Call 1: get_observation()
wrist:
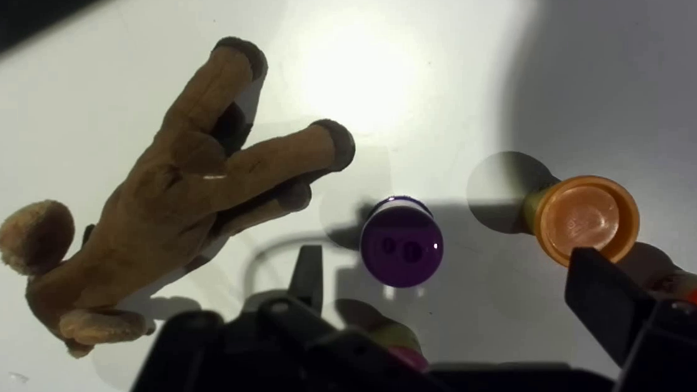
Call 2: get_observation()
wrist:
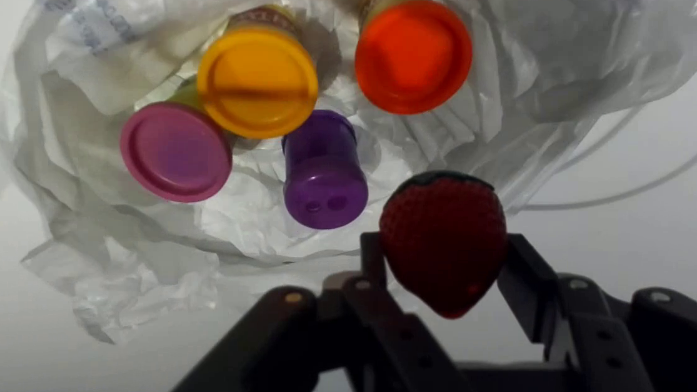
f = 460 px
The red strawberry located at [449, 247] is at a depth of 152 millimetres.
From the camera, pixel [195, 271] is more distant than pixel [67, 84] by 118 millimetres.
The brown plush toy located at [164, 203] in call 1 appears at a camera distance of 235 millimetres.
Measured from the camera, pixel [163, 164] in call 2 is 222 millimetres away.
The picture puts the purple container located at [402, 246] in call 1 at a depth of 242 millimetres.
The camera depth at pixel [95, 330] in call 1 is 245 millimetres.
